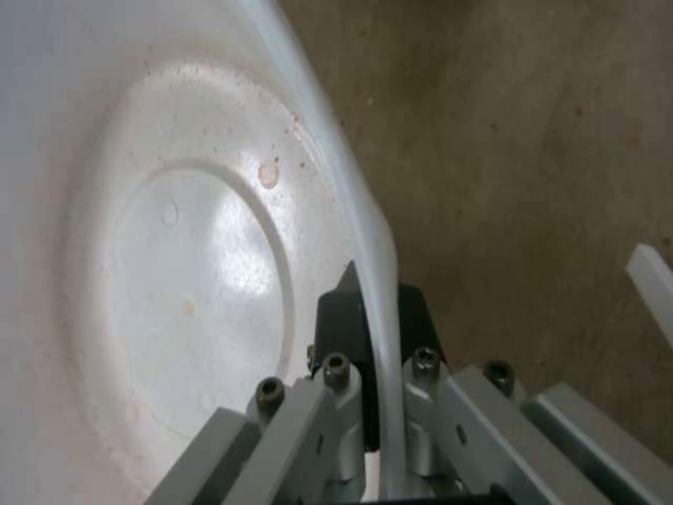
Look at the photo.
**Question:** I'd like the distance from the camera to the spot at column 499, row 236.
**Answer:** 31.7 inches

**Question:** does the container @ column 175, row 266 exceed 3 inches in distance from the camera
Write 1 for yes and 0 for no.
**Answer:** 1

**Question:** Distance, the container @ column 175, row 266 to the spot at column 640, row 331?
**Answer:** 39.4 inches

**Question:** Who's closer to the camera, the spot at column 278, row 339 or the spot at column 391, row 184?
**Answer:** the spot at column 278, row 339

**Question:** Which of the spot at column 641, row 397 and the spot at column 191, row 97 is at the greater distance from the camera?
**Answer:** the spot at column 641, row 397

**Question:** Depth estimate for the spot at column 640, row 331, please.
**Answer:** 30.9 inches

